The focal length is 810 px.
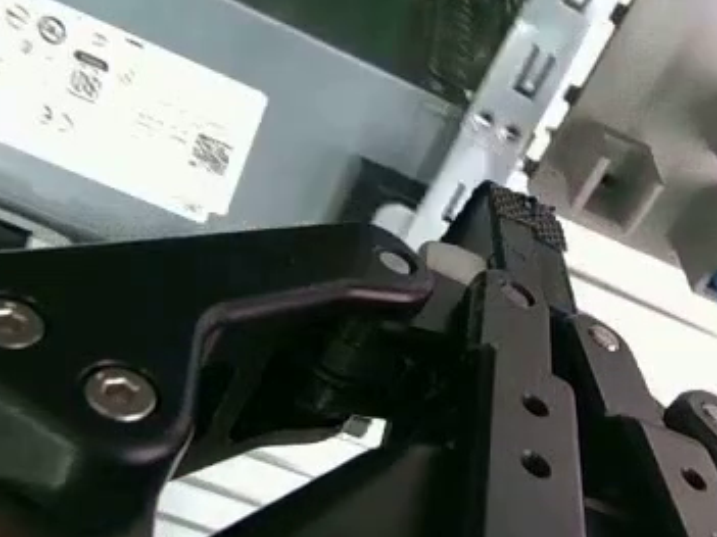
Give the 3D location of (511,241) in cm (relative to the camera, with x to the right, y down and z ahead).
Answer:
(2.7, -0.5, 14.2)

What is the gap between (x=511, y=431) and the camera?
8.4 cm

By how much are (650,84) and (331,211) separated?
7.52 inches

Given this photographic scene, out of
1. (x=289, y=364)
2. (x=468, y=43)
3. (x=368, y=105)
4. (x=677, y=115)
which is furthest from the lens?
(x=677, y=115)

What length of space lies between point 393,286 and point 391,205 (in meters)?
0.101

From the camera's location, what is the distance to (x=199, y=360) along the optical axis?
0.268 ft

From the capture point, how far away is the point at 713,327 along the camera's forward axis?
410mm

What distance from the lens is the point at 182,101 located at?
0.687 feet

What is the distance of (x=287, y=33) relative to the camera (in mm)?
197

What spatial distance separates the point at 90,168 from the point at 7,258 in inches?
5.73

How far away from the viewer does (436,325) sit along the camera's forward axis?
0.111m

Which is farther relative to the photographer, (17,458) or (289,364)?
(289,364)

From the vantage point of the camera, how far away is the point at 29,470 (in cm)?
7.0

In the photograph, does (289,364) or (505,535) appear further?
(289,364)

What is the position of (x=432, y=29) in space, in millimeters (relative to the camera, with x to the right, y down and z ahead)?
(22, -71, 240)

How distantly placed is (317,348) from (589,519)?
0.135 ft

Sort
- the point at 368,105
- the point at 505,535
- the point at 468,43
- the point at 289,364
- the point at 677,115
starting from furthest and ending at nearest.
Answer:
1. the point at 677,115
2. the point at 468,43
3. the point at 368,105
4. the point at 289,364
5. the point at 505,535

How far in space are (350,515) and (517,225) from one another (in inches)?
3.32

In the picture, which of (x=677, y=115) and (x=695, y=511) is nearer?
(x=695, y=511)

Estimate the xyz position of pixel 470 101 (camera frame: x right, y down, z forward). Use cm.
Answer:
(2.7, -4.0, 19.1)

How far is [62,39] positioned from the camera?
205mm

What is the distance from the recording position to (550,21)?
172 mm

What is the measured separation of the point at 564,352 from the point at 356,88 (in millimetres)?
105
